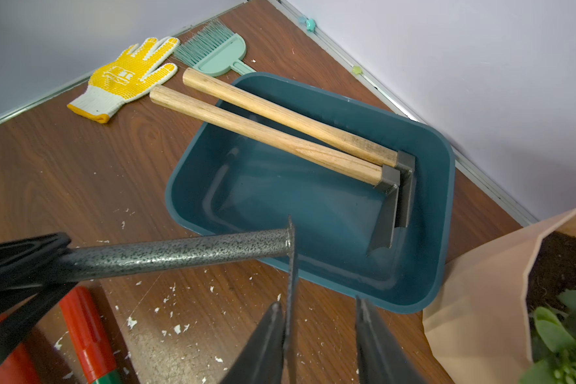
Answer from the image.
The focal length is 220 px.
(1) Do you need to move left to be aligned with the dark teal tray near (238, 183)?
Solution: Yes
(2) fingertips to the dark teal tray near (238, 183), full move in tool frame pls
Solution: Left: 13.0 centimeters, down: 6.5 centimeters, forward: 26.5 centimeters
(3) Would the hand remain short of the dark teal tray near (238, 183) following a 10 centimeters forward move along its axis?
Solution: Yes
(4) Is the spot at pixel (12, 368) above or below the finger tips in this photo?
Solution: Below
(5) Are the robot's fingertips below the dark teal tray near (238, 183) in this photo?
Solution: Yes
